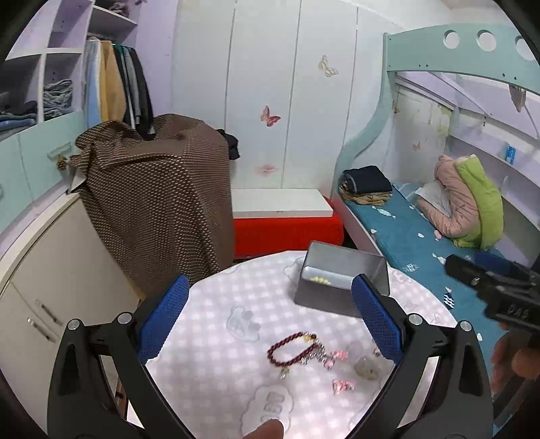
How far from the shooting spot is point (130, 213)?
1.974ft

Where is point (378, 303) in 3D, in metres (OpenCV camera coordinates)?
(0.049, 0.039, 0.080)

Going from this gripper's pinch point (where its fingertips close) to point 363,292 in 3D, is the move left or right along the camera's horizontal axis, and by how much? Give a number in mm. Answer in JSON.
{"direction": "right", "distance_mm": 48}

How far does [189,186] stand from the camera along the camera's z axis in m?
0.569

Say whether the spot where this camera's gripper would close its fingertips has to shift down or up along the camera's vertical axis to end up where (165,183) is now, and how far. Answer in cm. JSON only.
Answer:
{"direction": "up", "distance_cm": 13.5}

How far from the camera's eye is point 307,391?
0.194 metres

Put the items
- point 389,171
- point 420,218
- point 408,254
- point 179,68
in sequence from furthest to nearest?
point 389,171 → point 420,218 → point 179,68 → point 408,254

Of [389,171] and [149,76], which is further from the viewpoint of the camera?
[389,171]

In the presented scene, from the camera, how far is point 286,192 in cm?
138.7

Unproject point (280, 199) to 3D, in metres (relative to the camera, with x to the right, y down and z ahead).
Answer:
(0.062, -0.113, 1.307)

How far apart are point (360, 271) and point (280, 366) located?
22.6 cm

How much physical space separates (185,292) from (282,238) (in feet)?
3.741

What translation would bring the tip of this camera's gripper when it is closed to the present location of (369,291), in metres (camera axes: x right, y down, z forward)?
(0.049, 0.002, -0.041)

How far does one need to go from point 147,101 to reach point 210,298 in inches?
44.13

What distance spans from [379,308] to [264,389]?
8.80 inches

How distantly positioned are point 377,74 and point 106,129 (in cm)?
160.5

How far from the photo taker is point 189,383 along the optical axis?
0.191 meters

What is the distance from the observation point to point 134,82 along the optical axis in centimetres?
73.1

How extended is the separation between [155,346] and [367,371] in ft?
0.937

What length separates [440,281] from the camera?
2.217 feet

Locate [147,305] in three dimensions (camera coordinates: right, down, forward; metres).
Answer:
(-0.053, 0.038, 0.072)

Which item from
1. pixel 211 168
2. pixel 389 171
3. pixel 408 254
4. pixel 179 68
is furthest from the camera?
pixel 389 171

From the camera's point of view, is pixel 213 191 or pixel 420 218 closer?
pixel 213 191

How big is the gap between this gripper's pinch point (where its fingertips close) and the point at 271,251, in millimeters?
1169

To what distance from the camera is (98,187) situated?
53.0 centimetres

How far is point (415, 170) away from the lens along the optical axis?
143.5 cm
